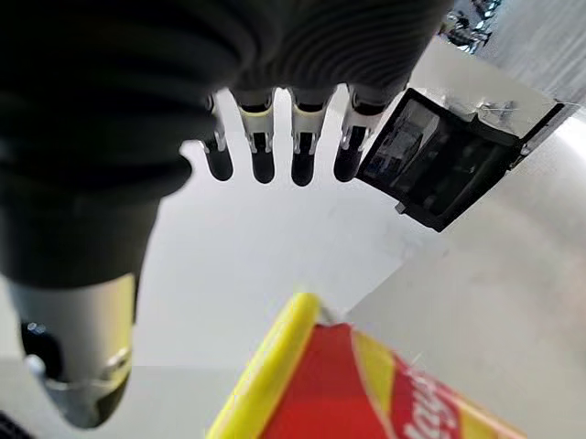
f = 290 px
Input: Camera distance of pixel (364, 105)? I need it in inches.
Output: approximately 4.9 in
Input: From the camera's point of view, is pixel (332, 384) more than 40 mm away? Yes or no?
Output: yes
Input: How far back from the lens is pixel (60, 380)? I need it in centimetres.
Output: approximately 6.4 cm
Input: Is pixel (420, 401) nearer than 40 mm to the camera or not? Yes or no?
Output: no
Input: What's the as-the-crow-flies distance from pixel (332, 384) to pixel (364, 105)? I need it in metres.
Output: approximately 0.108 m
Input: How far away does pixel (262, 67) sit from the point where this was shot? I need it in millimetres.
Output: approximately 76 mm
